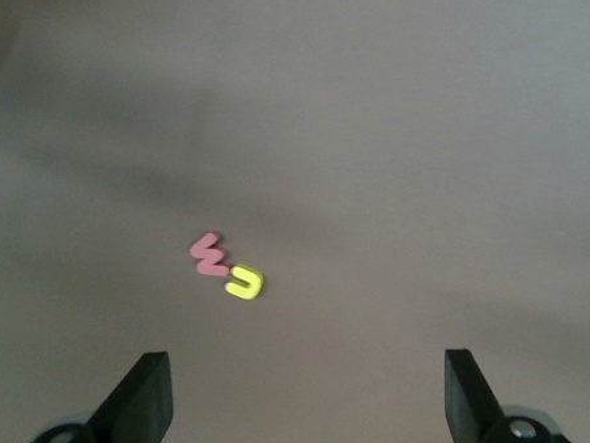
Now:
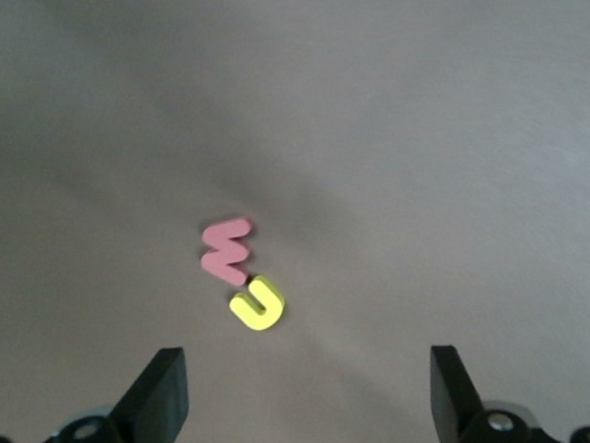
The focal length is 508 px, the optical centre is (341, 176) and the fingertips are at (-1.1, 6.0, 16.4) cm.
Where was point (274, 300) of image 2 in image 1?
[254, 278]
